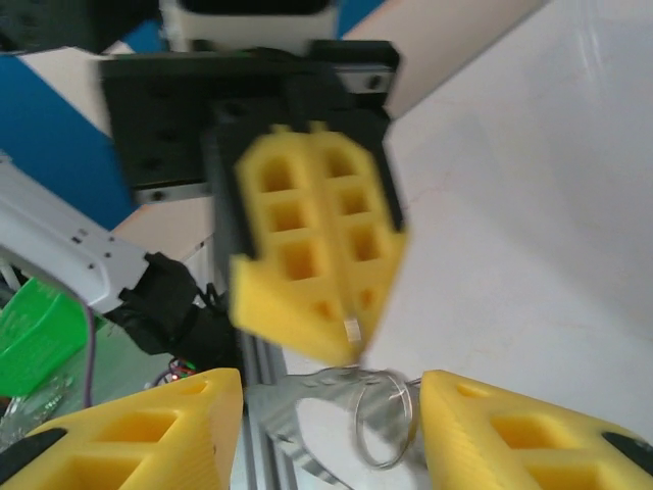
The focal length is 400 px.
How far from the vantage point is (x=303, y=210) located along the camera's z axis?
0.355 feet

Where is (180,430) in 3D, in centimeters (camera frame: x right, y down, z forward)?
(-2.3, 3.0, 6.4)

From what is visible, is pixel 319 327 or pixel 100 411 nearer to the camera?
pixel 100 411

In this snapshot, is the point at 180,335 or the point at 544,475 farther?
the point at 180,335

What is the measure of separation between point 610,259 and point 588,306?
4.3 centimetres

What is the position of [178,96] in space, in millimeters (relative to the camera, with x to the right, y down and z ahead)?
(-41, -42, 112)

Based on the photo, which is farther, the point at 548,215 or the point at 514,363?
the point at 548,215

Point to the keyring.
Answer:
(387, 417)

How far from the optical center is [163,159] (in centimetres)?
13.0

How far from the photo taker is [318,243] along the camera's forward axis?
0.11 meters

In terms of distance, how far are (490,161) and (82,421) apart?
0.45 m

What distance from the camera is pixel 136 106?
0.11 meters

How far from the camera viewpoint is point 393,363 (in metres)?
0.34

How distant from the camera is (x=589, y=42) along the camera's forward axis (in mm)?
475

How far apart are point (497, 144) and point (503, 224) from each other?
127 mm

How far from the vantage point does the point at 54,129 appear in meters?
0.59

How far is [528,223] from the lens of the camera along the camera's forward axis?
0.36 meters
